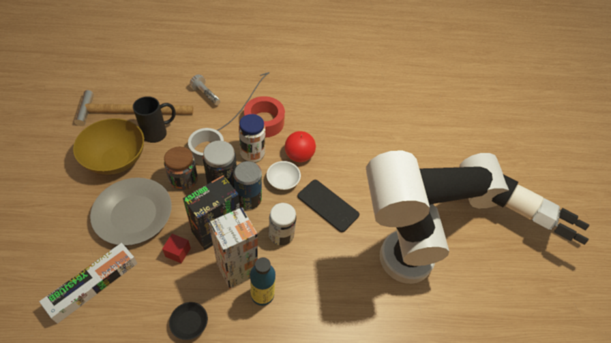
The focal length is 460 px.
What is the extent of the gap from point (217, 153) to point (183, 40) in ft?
1.991

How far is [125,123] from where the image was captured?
3.920 ft

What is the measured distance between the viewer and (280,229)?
1018 millimetres

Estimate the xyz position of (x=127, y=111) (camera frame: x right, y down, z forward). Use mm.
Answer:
(-495, -167, 1268)

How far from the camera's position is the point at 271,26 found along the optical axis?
155.4 centimetres

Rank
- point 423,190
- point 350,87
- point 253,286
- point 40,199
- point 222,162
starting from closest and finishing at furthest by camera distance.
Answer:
point 423,190 → point 253,286 → point 222,162 → point 40,199 → point 350,87

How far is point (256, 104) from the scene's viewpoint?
128.5 centimetres

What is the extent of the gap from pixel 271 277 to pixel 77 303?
0.416 metres

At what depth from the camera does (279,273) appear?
104.7 centimetres

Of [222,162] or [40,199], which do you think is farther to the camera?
[40,199]

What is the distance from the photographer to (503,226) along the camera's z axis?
3.834ft

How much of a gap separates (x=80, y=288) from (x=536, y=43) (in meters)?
1.608

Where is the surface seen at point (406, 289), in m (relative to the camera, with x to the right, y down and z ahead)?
(0.233, 0.272, 1.050)

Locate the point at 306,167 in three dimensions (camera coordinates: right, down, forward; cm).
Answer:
(0.3, -1.0, 122.5)

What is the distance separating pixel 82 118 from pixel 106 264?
453 millimetres

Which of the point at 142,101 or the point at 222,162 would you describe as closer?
the point at 222,162

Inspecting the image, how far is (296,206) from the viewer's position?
115.4 cm

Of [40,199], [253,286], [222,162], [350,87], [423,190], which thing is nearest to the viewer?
[423,190]

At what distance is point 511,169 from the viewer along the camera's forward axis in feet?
4.195

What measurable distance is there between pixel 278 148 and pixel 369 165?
0.465 metres

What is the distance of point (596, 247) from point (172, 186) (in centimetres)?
107.8

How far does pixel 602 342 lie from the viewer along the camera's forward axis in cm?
101.5

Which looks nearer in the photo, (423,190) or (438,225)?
(423,190)
